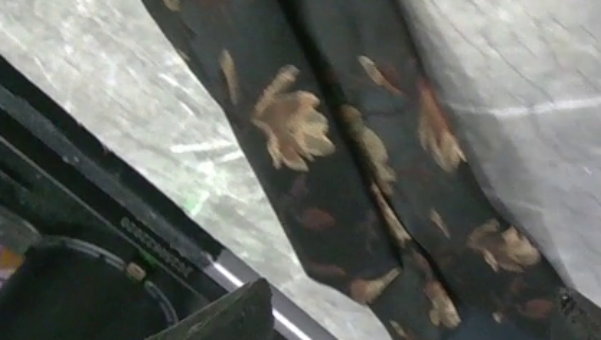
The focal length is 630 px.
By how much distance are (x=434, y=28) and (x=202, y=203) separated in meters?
0.121

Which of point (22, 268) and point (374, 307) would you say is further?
point (22, 268)

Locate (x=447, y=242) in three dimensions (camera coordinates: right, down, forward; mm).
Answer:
(47, 23, 196)

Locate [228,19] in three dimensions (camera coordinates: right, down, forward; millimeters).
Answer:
(-17, -38, 170)

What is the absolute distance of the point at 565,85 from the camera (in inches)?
6.08

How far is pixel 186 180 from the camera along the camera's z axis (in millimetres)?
241

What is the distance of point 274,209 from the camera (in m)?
0.213

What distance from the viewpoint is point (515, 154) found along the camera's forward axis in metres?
0.175

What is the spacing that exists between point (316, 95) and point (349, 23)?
23mm

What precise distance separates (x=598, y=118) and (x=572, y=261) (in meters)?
0.057

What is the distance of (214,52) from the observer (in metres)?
0.179

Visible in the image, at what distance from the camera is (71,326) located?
0.236 meters

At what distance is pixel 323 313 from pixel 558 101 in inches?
5.71

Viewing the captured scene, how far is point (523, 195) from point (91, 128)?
0.504 feet

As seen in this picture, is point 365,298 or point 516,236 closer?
point 516,236

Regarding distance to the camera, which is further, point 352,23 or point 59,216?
point 59,216

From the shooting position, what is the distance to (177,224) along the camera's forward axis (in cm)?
26.0

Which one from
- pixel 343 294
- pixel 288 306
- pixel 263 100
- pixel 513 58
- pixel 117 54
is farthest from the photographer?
pixel 288 306

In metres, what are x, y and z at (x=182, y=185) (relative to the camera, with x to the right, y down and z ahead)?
(-0.042, 0.006, 0.244)

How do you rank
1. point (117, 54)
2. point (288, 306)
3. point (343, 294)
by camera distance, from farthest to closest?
point (288, 306) > point (343, 294) > point (117, 54)

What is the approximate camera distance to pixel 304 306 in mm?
267

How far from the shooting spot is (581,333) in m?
0.104

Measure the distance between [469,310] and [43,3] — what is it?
0.550ft
